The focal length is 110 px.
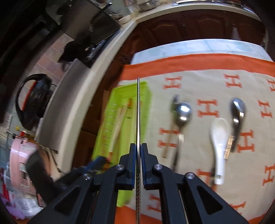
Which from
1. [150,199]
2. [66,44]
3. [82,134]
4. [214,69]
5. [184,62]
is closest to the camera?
[150,199]

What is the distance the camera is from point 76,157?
31.6 cm

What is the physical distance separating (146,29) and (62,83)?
72.9 centimetres

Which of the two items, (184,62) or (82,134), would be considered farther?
(82,134)

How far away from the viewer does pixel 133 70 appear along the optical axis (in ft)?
1.217

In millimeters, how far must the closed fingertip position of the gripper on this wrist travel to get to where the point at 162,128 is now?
119

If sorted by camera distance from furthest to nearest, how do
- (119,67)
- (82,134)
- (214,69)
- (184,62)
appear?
(119,67)
(82,134)
(184,62)
(214,69)

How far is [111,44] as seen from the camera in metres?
0.430

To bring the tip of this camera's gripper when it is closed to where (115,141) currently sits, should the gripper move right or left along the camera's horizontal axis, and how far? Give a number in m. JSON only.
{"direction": "left", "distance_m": 0.062}

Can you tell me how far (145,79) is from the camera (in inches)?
12.77

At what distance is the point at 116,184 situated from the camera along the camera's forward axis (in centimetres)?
6.5

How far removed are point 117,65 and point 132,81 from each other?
0.188m

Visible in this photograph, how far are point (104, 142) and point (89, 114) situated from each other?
0.489 ft

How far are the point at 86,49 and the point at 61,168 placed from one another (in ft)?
2.181

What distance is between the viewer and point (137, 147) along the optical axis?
0.113 meters

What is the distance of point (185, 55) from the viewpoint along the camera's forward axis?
10.97 inches

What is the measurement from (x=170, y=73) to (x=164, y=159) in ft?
0.773

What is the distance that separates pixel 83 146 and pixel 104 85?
0.259 m

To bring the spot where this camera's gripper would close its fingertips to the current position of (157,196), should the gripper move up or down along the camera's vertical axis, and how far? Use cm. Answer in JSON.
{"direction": "down", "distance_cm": 12.5}

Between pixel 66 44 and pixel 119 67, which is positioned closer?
pixel 119 67

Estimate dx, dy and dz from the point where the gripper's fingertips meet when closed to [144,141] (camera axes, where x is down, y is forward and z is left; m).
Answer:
(0.018, 0.114, -0.016)

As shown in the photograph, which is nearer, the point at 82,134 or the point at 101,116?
the point at 82,134

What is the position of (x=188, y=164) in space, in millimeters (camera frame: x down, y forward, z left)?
(88, 174, -98)

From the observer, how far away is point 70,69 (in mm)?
308

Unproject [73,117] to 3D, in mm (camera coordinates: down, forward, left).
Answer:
(-6, 294, 207)

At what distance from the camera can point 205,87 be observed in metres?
0.211

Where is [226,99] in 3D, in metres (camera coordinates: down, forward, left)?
(-0.043, 0.172, -0.202)
